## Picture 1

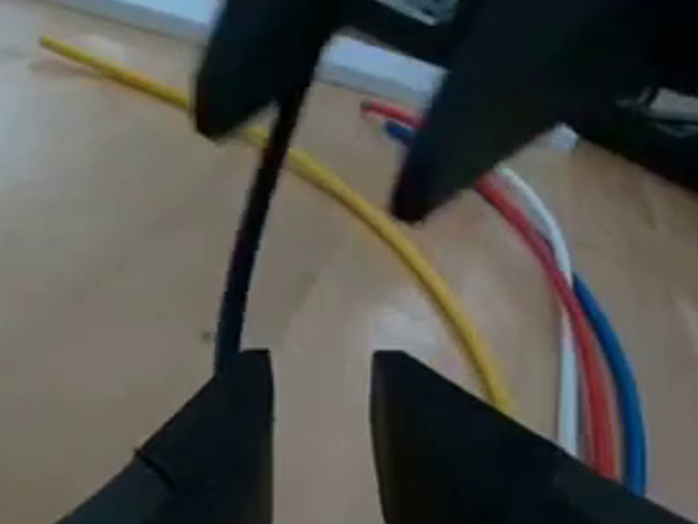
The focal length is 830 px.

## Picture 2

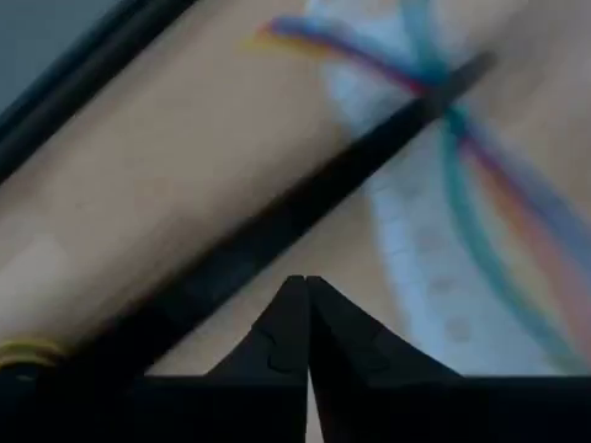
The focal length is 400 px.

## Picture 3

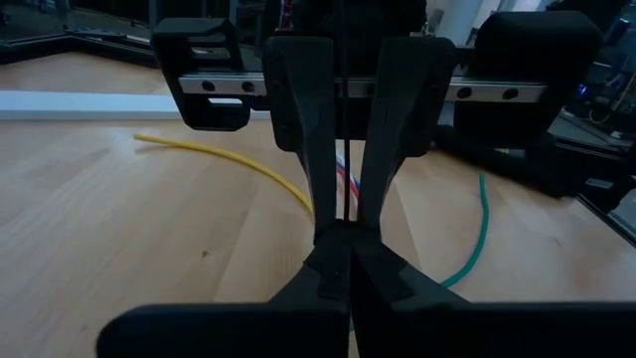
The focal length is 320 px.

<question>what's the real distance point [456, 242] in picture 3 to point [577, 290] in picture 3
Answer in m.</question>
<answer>0.093</answer>
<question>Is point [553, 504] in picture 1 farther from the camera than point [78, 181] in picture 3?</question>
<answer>No.</answer>
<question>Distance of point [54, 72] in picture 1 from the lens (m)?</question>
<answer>0.278</answer>
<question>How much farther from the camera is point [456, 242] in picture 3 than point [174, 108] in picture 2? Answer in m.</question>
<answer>0.035</answer>
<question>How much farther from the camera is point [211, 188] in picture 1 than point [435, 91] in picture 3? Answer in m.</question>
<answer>0.126</answer>
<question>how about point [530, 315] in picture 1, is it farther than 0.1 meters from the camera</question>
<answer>Yes.</answer>
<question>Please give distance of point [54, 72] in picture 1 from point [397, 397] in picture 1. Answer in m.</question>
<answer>0.229</answer>
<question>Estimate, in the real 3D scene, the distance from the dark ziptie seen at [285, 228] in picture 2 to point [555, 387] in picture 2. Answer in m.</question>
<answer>0.188</answer>
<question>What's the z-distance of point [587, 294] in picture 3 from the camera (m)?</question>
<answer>0.241</answer>
